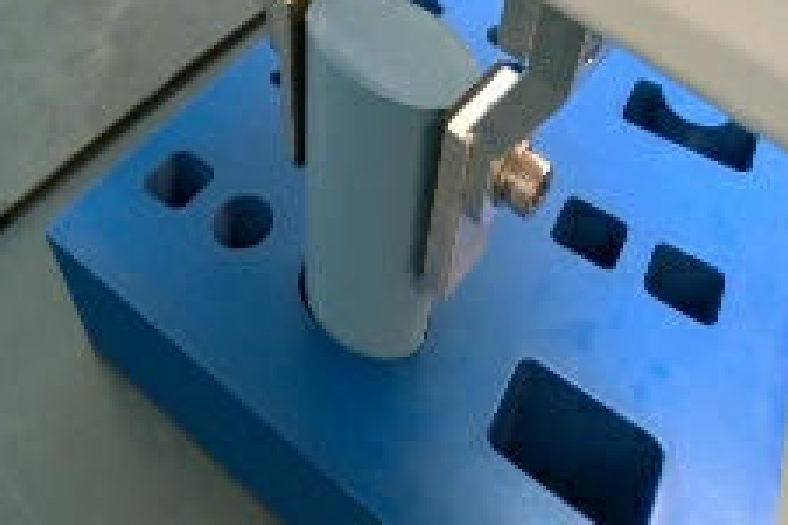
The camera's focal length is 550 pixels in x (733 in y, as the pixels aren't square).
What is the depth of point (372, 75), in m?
0.12
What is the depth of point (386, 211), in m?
0.13
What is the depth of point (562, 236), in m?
0.22
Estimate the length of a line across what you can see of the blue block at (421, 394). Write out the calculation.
Actual size ≈ 21.4 cm
Edges: (140, 386), (784, 405)
Size in the image = √((784 − 140)² + (405 − 386)²) = 644 px
